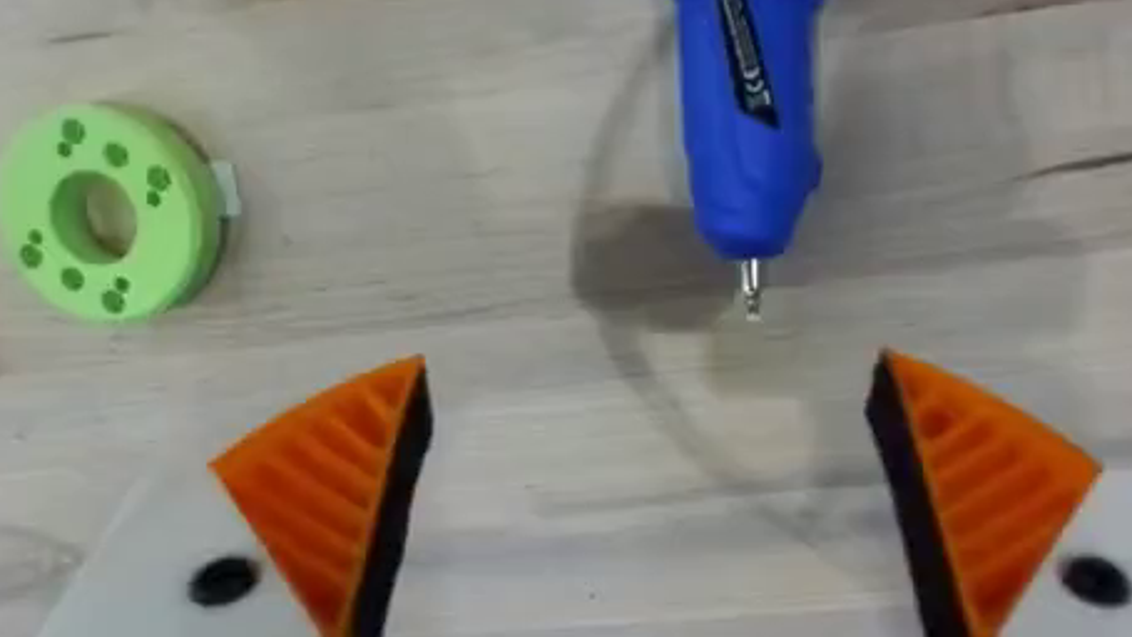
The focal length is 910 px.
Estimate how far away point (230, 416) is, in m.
0.407
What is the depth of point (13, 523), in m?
0.432
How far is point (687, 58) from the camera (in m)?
0.317
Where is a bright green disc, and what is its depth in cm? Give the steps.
Location: (90, 145)
Edges: (1, 212), (220, 212)
Size in the image = 220 - 1 = 219 px
Real size ≈ 9.0 cm
Depth = focal length * real size / size in the image = 910 * 9.0 / 219 = 37.4 cm
